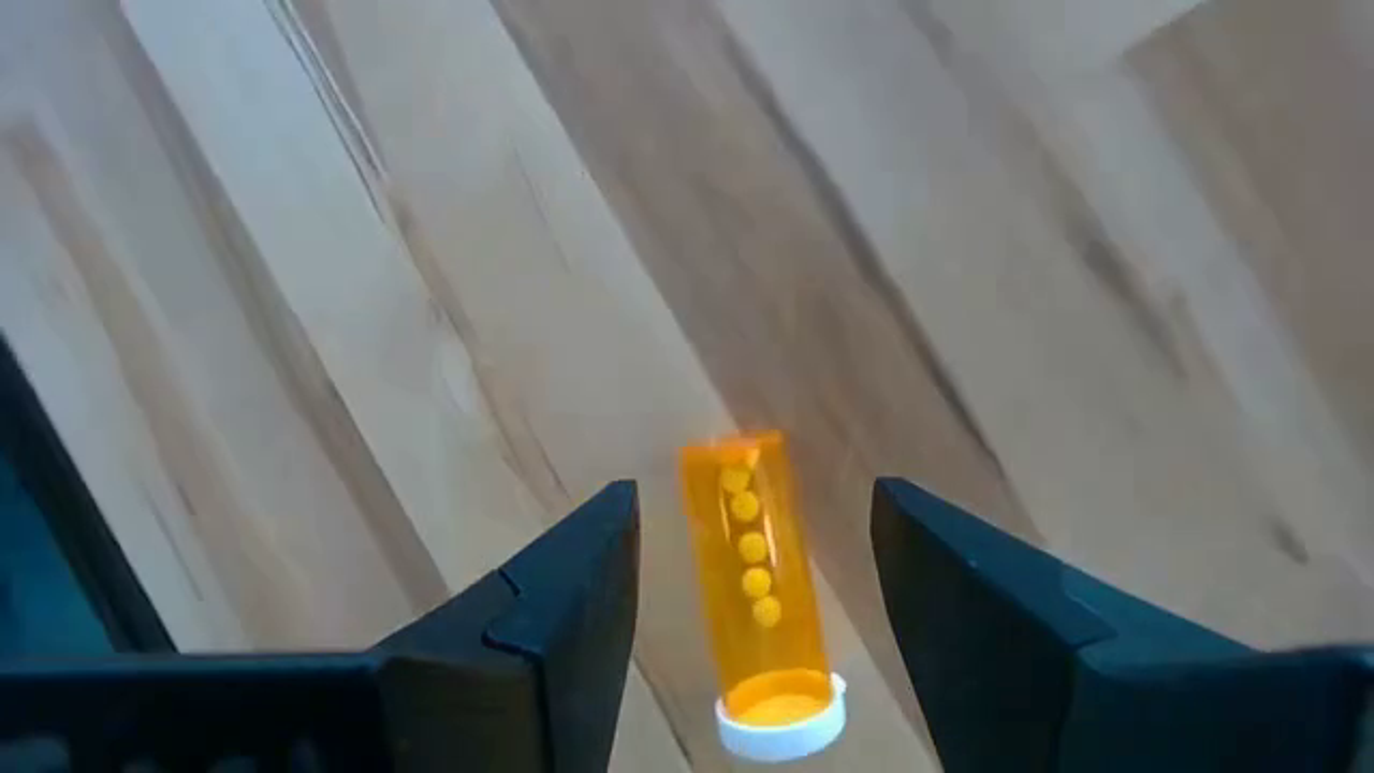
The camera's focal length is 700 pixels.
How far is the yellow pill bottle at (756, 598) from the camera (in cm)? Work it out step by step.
True size ≈ 2.5 cm
Edges: (704, 607), (812, 590)
Size in pixels = sqrt((812 - 704)^2 + (607 - 590)^2) = 109 px
Depth = focal length * true size / size in pixels = 700 * 2.5 / 109 = 16.1 cm
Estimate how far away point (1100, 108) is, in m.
0.13
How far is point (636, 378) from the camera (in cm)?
16.3
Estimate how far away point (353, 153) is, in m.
0.17
